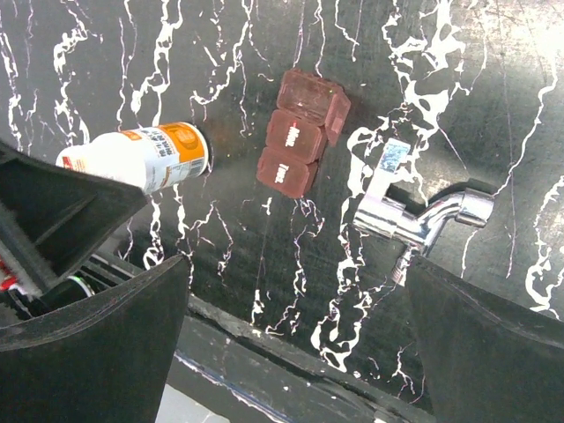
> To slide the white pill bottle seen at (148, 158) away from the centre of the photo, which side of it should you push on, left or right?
right
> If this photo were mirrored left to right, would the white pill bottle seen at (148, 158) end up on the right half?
yes
